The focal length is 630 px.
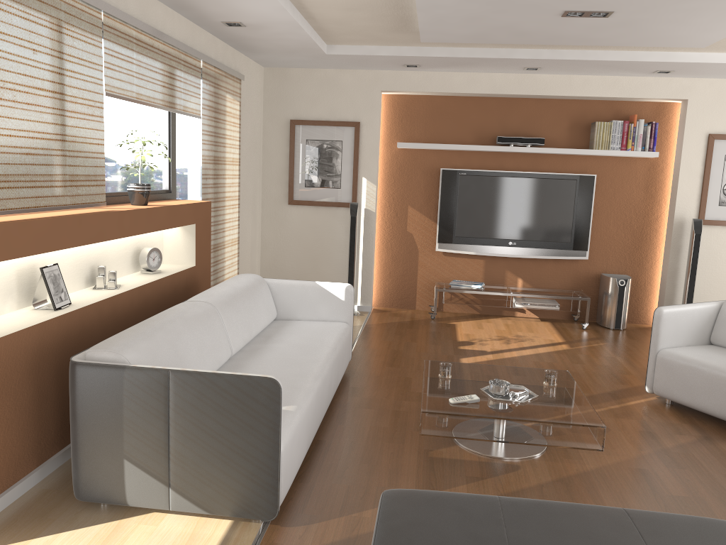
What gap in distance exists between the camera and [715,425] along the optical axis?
394 cm

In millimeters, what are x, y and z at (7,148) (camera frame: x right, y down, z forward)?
(-1525, -531, 2697)

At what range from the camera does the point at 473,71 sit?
6.23 m

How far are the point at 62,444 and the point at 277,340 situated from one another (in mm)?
1412

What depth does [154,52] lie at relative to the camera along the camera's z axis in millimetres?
4017

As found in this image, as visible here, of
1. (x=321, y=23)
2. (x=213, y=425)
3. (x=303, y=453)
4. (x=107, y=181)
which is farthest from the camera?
(x=321, y=23)

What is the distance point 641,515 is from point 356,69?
5257 millimetres

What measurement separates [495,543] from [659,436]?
2228 mm

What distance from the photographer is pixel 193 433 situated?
2535mm

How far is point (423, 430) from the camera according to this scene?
3.22 meters

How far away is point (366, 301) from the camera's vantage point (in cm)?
677

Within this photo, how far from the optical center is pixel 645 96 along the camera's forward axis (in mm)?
6146

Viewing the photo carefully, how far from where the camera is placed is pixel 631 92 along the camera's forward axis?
615cm

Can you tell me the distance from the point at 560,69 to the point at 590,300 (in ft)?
7.44

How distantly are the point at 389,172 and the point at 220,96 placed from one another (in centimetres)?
217

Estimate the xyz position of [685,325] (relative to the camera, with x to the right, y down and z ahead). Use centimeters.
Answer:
(224, 37, 436)

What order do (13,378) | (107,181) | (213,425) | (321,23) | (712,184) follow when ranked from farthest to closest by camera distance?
(712,184) > (321,23) > (107,181) > (13,378) > (213,425)

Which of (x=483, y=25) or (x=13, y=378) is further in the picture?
(x=483, y=25)

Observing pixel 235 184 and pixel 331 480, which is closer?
pixel 331 480

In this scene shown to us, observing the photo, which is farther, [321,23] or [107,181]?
[321,23]

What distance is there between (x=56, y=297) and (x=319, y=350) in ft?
4.91

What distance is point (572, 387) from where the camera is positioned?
3616 mm

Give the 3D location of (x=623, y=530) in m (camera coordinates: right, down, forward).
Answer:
(0.85, 0.84, 2.06)
